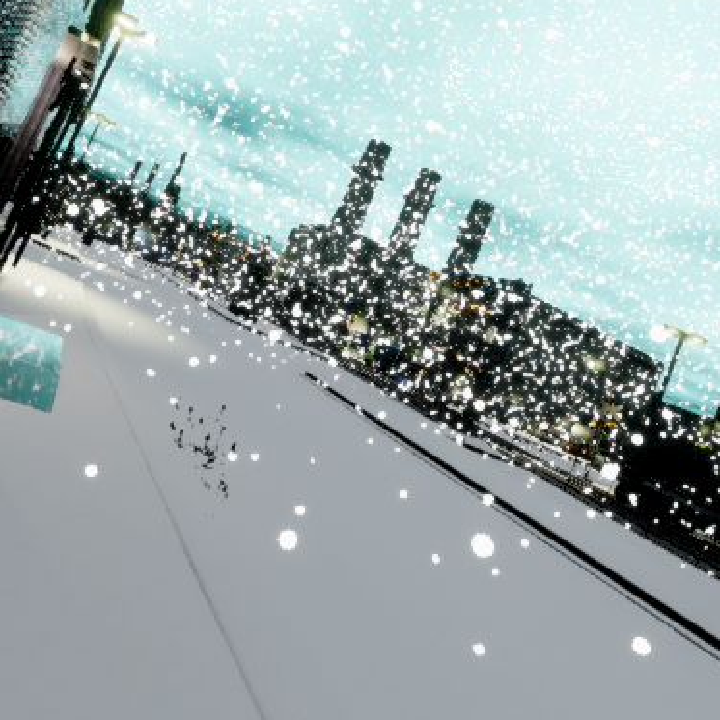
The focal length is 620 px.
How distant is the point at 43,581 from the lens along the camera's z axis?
4.76 metres

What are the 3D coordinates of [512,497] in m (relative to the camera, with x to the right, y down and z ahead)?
(4.47, 3.92, 19.97)

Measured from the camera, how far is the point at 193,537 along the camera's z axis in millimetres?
6626

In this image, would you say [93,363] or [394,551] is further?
[93,363]

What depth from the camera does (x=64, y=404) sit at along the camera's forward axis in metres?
8.92

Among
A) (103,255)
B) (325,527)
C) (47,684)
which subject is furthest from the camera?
(103,255)

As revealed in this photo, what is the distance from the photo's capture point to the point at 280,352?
3918cm

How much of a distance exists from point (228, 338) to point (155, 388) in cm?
1939

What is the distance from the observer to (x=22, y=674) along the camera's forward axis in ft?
12.5

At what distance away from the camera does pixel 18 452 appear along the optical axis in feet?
21.8

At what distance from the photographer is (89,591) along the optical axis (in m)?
4.91

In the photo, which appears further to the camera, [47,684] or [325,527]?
[325,527]

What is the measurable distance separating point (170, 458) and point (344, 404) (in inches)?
658

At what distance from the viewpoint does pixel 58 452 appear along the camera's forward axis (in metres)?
7.16

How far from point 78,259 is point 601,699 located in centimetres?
4034

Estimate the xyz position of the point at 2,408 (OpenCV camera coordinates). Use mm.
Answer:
(-4533, 586, 7643)

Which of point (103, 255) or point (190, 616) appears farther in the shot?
point (103, 255)

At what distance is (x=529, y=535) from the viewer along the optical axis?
1677cm

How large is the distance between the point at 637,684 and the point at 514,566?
3387 mm

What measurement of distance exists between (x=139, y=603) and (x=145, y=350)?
13904 millimetres

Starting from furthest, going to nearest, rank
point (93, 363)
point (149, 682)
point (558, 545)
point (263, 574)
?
point (558, 545), point (93, 363), point (263, 574), point (149, 682)

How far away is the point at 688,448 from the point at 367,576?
26.7 metres

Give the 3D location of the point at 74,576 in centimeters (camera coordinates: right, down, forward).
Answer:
(-227, 166, 501)
